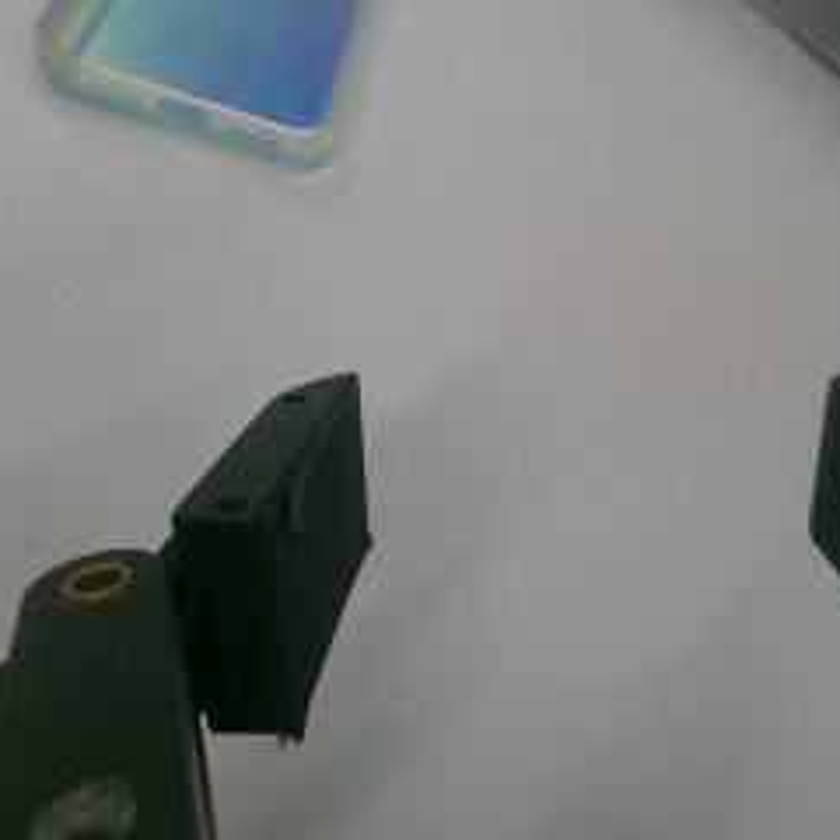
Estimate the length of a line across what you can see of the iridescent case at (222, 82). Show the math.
True span ~ 7.1 cm
Edge pixels: (54, 82), (337, 82)
Span in pixels = 337 - 54 = 283 px
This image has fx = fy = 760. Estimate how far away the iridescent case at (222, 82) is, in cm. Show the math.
Distance = focal length * true span / span in pixels = 760 * 7.1 / 283 = 19.1 cm
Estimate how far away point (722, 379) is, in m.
0.217
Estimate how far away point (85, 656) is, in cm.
6.0
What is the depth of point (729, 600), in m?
0.183
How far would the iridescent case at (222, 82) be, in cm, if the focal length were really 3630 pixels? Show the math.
Distance = focal length * true span / span in pixels = 3630 * 7.1 / 283 = 91.1 cm
